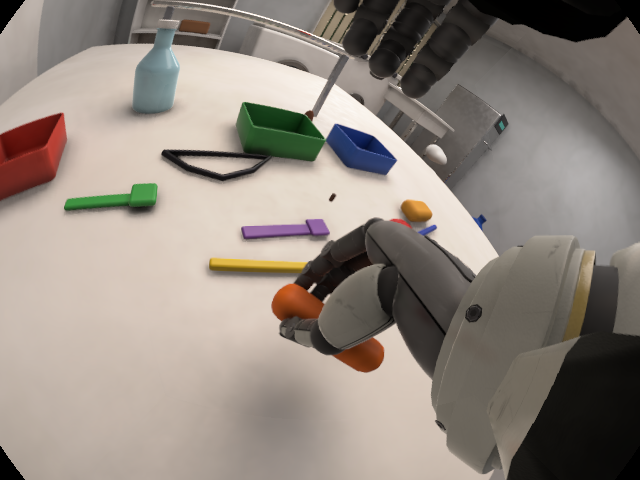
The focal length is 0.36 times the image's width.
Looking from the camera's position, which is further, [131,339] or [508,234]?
[508,234]

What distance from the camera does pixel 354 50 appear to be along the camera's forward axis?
66 millimetres

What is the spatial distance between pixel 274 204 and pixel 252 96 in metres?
0.47

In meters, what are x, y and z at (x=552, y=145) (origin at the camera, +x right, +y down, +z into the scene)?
(2.788, -1.133, 1.550)

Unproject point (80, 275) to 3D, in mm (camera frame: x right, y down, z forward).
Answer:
(-230, 34, 131)

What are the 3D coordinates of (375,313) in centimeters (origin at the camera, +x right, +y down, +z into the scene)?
(1.9, 2.5, 7.4)

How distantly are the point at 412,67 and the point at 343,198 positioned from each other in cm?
34.1

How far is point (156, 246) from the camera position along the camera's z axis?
7.68 inches

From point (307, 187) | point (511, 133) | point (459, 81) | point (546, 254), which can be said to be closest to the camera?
point (546, 254)

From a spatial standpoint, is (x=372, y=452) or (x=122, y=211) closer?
(x=372, y=452)

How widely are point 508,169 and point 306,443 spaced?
10.815 ft

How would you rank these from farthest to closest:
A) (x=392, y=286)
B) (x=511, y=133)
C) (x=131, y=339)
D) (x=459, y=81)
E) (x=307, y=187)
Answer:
(x=459, y=81)
(x=511, y=133)
(x=307, y=187)
(x=131, y=339)
(x=392, y=286)

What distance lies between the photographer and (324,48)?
5.331 feet

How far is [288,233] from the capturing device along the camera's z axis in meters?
0.28

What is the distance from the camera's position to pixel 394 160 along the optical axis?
1.740ft

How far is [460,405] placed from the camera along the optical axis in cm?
2.9

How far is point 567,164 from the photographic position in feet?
4.69

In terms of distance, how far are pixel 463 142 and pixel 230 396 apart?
3.12 metres

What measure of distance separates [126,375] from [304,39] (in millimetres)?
2340

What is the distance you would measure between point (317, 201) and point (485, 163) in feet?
10.30

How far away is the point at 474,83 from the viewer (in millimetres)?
2215

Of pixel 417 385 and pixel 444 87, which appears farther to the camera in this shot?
pixel 444 87

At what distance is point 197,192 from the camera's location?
0.26 metres
